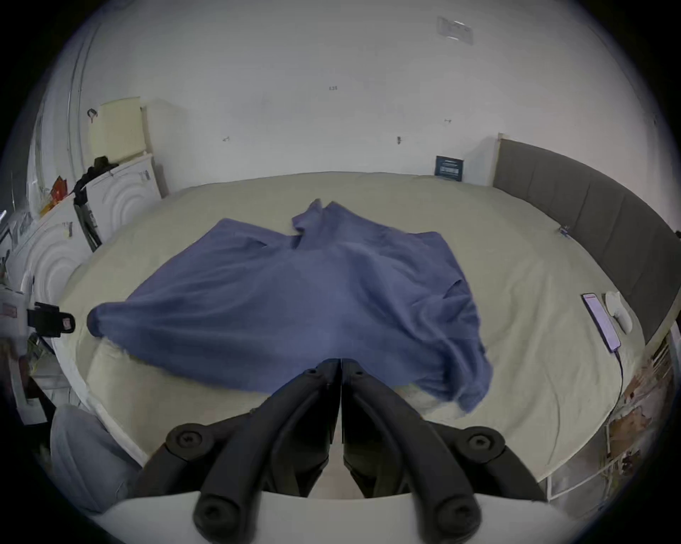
Estimate the camera's range to pixel <453, 353>. I need it in cm.
Answer: 16.7cm
Judge whether pixel <440, 292> lies more than 14cm away from the camera.
Answer: yes
How much larger is the depth of pixel <294, 212> than that of pixel <180, 312> in cm?
Answer: 26.8cm
How far is it from pixel <294, 212> over to pixel <453, 353> in cm?
Answer: 46.2cm
Can you tell how far pixel <490, 361> is from the camera in cm?
Answer: 17.9cm
Find the distance between pixel <354, 288> and pixel <490, 361>. I need it in cm.
Answer: 19.3cm
